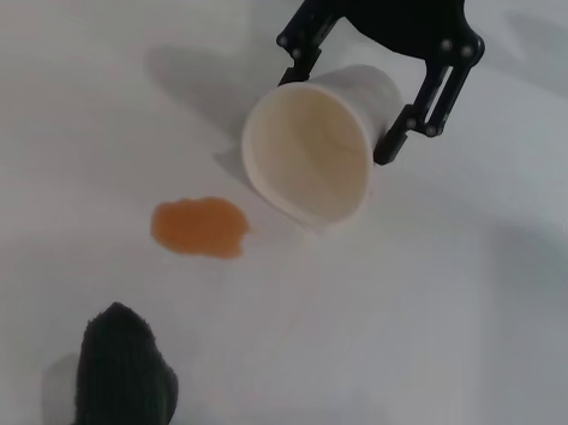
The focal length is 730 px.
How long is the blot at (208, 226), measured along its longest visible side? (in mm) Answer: 47
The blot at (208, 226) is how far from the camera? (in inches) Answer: 13.9
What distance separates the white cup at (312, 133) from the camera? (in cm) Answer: 38.7
